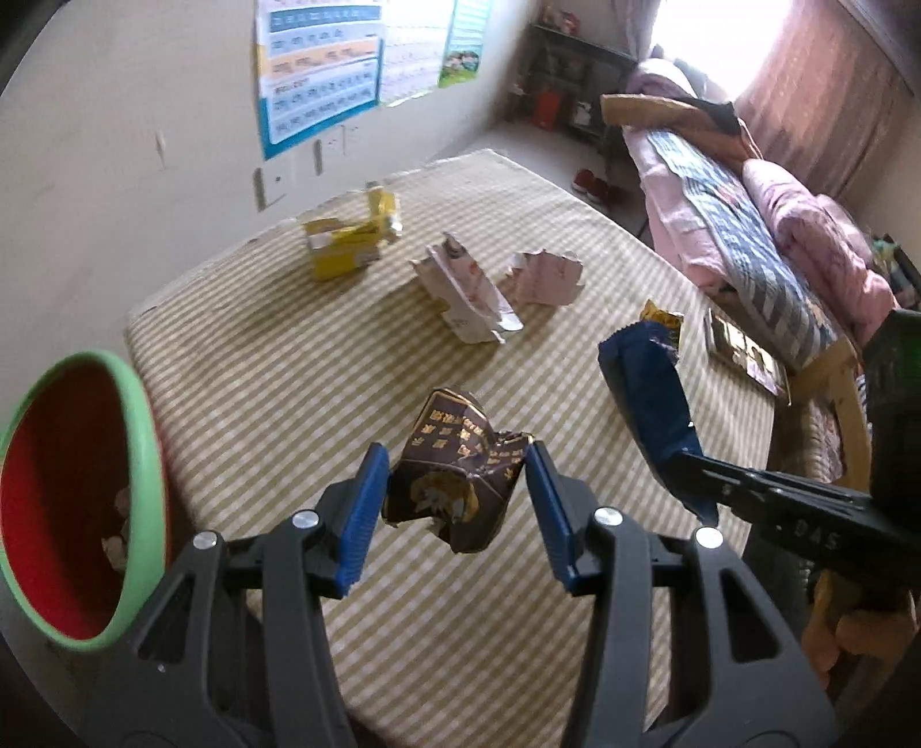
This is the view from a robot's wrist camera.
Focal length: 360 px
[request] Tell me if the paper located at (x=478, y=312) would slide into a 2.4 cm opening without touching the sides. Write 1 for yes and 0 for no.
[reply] 0
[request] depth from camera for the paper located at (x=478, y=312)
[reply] About 0.244 m.
